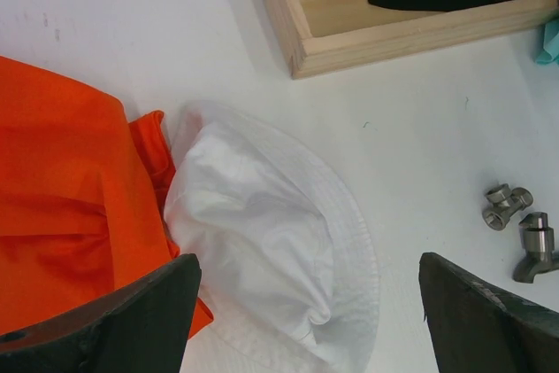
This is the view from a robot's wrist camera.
Q: Find the left/right offset of the tap at (543, 260) relative to the tips of the gripper. Give it in cm. Format: JSON Positive means right.
A: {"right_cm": 25.8}
Q: Are my finger tips less than 10 centimeters off from the white cloth at (262, 212)? Format: JSON
A: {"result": false}
Q: How far must the end effector move forward until its tips are level with the tap at (543, 260)? Give it in cm. Format: JSON
A: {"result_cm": 14.5}
